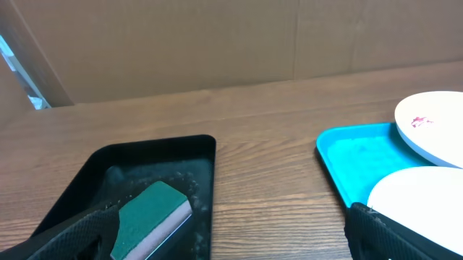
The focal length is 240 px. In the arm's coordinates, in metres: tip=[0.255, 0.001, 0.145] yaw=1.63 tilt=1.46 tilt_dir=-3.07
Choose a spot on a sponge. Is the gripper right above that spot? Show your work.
Sponge: at (155, 213)
Spot straight below the gripper: below the picture
Error right in the picture ≈ -0.094 m
Error up in the picture ≈ 0.100 m
Picture right, in the arm's axes = (cos(yaw), sin(yaw)) = (cos(1.63), sin(1.63)) = (-0.059, 0.998)
Picture up, in the arm's axes = (-sin(yaw), cos(yaw)) = (-0.998, -0.059)
Move = error right × picture right + error up × picture up = -0.094 × (-0.059, 0.998) + 0.100 × (-0.998, -0.059) = (-0.094, -0.100) m
Goal = tip + move = (0.255, 0.001) + (-0.094, -0.100) = (0.161, -0.099) m
Distance to move = √((-0.094)² + (-0.100)²) = 0.137 m
Lined up (within 0.02 m)? 0.137 ≥ 0.02, so no
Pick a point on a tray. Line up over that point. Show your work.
Tray: at (364, 151)
Spot straight below the gripper: below the picture
Error right in the picture ≈ 0.177 m
Error up in the picture ≈ 0.209 m
Picture right, in the arm's axes = (cos(yaw), sin(yaw)) = (cos(1.63), sin(1.63)) = (-0.059, 0.998)
Picture up, in the arm's axes = (-sin(yaw), cos(yaw)) = (-0.998, -0.059)
Move = error right × picture right + error up × picture up = 0.177 × (-0.059, 0.998) + 0.209 × (-0.998, -0.059) = (-0.219, 0.164) m
Goal = tip + move = (0.255, 0.001) + (-0.219, 0.164) = (0.036, 0.165) m
Distance to move = √((-0.219)² + 0.164²) = 0.274 m
Lined up already (within 0.02 m)? 0.274 ≥ 0.02, so no
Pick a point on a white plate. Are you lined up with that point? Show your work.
White plate: at (417, 195)
Spot straight below the gripper: below the picture
Error right in the picture ≈ 0.195 m
Error up in the picture ≈ 0.121 m
Picture right, in the arm's axes = (cos(yaw), sin(yaw)) = (cos(1.63), sin(1.63)) = (-0.059, 0.998)
Picture up, in the arm's axes = (-sin(yaw), cos(yaw)) = (-0.998, -0.059)
Move = error right × picture right + error up × picture up = 0.195 × (-0.059, 0.998) + 0.121 × (-0.998, -0.059) = (-0.132, 0.187) m
Goal = tip + move = (0.255, 0.001) + (-0.132, 0.187) = (0.123, 0.188) m
Distance to move = √((-0.132)² + 0.187²) = 0.229 m
Lined up (within 0.02 m)? 0.229 ≥ 0.02, so no
